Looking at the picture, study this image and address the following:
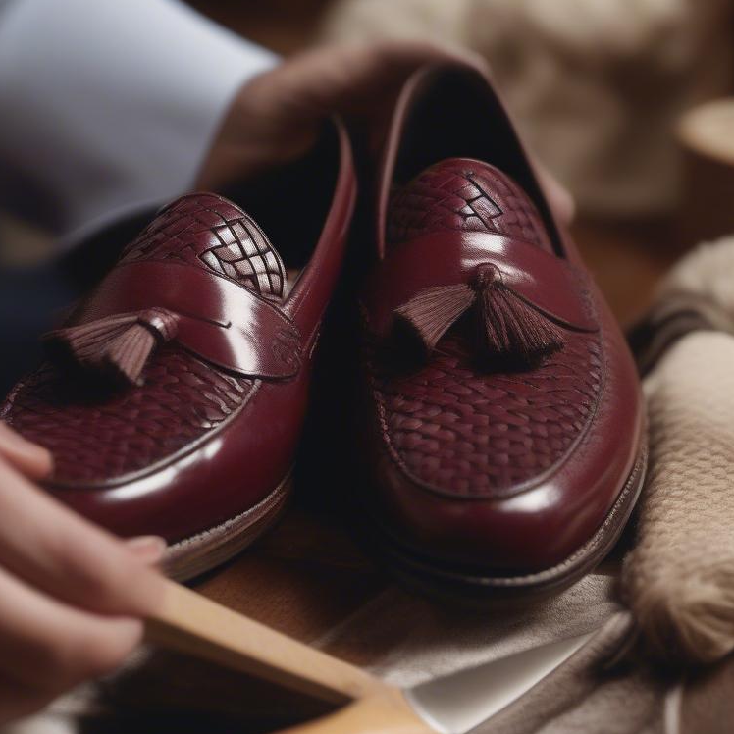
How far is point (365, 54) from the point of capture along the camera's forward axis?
0.79 metres

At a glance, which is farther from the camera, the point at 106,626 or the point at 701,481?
the point at 701,481

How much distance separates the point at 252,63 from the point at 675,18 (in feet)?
2.35

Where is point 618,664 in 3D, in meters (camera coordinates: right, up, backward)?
(0.10, -0.12, -0.43)

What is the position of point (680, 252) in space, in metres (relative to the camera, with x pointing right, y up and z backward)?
(0.34, 0.12, -1.21)

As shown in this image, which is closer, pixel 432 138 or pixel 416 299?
pixel 416 299

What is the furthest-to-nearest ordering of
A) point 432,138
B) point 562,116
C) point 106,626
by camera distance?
point 562,116 > point 432,138 > point 106,626

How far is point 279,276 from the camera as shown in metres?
0.53

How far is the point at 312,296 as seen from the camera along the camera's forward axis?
0.54 m

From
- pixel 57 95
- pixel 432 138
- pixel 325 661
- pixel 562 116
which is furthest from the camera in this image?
pixel 562 116

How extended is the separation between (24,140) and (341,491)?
54cm

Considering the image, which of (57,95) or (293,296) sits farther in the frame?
(57,95)

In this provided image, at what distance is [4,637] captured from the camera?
32 cm

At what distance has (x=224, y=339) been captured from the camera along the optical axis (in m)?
0.48

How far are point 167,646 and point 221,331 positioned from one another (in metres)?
0.15

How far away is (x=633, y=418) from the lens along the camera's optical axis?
51cm

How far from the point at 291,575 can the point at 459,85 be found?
32 cm

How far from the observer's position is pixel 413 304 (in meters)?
0.50

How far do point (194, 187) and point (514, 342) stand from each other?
1.46ft

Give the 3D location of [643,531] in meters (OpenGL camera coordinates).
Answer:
(0.12, -0.07, -0.49)

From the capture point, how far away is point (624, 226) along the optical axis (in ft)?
4.38

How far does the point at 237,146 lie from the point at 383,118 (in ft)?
0.39

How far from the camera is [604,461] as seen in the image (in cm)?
47
